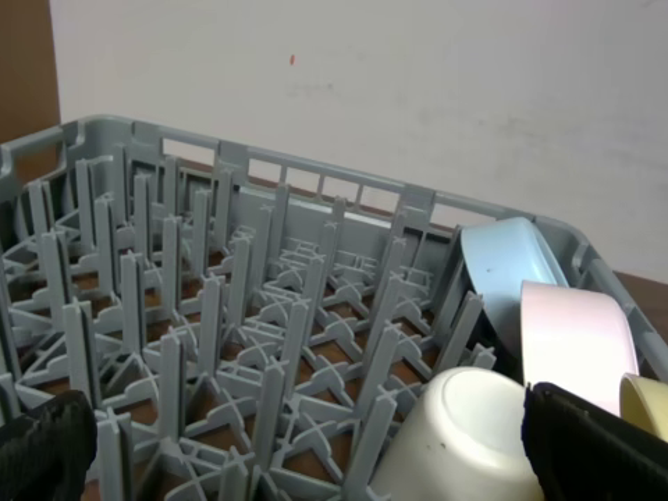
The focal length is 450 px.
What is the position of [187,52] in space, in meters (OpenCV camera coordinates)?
(-0.198, -0.267, 0.593)

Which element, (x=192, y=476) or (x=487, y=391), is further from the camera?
(x=192, y=476)

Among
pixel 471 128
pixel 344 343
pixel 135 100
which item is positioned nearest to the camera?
pixel 344 343

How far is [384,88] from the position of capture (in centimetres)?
57.1

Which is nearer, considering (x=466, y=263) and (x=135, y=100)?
(x=466, y=263)

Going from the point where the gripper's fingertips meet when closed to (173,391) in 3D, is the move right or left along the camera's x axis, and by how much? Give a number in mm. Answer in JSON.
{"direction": "left", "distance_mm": 78}

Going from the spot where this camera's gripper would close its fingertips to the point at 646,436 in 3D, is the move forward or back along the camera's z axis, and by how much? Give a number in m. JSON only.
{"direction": "back", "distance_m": 0.023}

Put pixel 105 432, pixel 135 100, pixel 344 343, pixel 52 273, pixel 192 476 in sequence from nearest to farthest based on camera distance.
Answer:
1. pixel 105 432
2. pixel 192 476
3. pixel 52 273
4. pixel 344 343
5. pixel 135 100

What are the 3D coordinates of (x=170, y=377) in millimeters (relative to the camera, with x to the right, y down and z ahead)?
(-85, 66, 228)

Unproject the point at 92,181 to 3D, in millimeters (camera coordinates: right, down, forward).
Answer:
(-210, -60, 378)

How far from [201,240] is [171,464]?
0.635 ft

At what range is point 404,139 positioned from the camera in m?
0.594

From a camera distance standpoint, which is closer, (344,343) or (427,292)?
(344,343)

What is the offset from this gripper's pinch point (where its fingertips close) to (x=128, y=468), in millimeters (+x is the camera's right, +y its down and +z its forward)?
(-79, 58, 89)

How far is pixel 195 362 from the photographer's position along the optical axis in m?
0.303

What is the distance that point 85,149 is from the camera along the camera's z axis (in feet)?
1.450

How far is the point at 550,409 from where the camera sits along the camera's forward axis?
8.9 cm

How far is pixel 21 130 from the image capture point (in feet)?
1.998

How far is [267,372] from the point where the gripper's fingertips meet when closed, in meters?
0.122

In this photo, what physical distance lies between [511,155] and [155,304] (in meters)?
0.458

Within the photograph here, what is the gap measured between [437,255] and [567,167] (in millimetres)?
234

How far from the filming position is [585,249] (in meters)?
0.412

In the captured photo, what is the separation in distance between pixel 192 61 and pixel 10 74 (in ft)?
0.794

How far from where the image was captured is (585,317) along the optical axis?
24.2cm

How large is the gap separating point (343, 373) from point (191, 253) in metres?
0.174

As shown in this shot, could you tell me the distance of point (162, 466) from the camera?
0.243m

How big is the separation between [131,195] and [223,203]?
0.129 m
